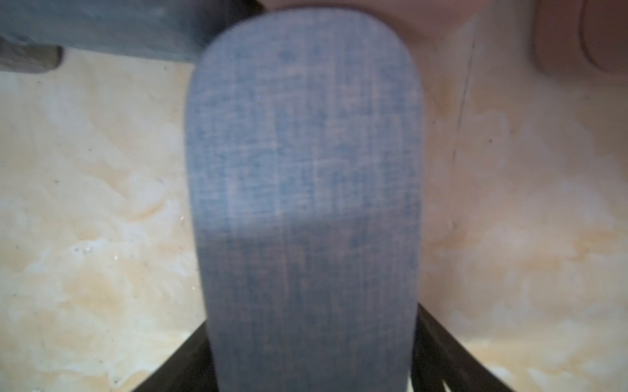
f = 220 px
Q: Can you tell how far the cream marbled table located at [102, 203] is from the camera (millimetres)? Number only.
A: 93
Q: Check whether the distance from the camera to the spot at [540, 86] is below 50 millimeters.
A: No.
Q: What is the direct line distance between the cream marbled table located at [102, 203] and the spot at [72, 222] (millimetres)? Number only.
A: 18
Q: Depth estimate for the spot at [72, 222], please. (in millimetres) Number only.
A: 96
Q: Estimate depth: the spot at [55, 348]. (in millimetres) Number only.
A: 112
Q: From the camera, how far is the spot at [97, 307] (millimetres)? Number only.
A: 105
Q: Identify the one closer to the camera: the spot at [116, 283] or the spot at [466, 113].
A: spot at [466, 113]
